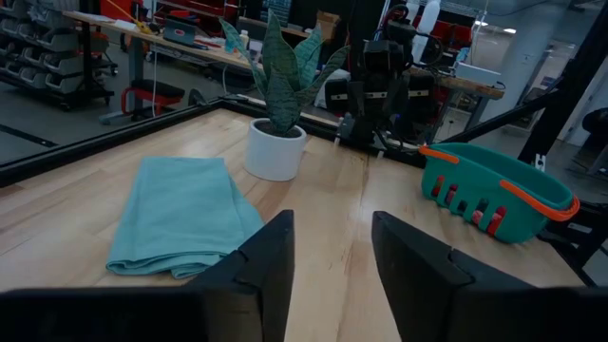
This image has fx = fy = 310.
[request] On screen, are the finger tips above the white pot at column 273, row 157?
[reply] no
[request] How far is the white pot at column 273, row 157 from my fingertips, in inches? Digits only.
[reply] 14.9
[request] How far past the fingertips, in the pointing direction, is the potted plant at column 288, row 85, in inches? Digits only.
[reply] 13.6
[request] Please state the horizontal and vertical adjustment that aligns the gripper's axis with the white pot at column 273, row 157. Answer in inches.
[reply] 2.5 to the left, 3.3 down
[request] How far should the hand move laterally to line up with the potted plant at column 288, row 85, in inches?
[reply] 1.4 to the left
